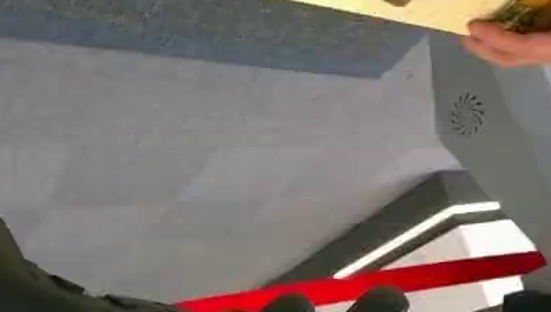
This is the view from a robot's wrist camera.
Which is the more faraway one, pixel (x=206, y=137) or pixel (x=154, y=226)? pixel (x=154, y=226)
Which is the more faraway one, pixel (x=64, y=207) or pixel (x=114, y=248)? pixel (x=114, y=248)
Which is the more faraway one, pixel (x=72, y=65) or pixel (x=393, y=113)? pixel (x=393, y=113)
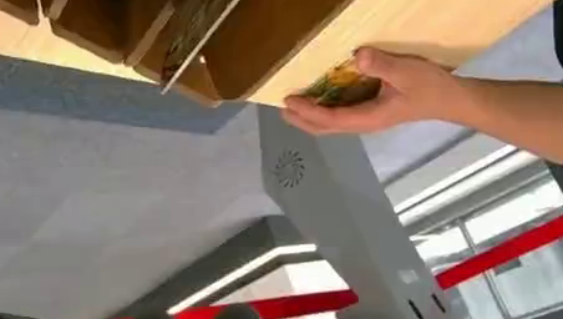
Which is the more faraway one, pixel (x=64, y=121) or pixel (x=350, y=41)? pixel (x=64, y=121)
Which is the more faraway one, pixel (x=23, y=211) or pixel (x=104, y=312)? pixel (x=104, y=312)
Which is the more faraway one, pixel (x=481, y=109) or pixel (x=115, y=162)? pixel (x=115, y=162)
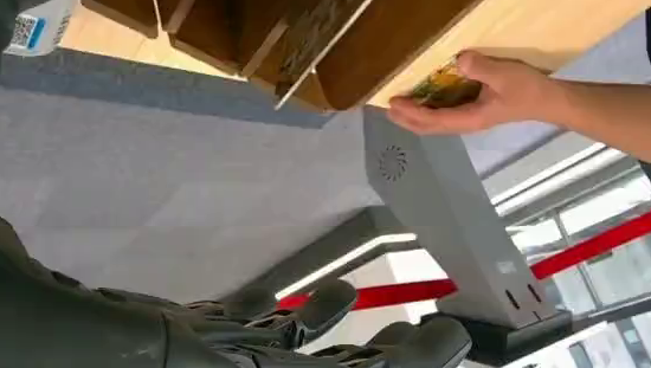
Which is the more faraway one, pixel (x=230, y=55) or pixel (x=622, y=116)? pixel (x=622, y=116)
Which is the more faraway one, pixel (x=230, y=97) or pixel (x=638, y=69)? pixel (x=638, y=69)
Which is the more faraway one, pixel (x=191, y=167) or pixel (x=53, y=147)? pixel (x=191, y=167)
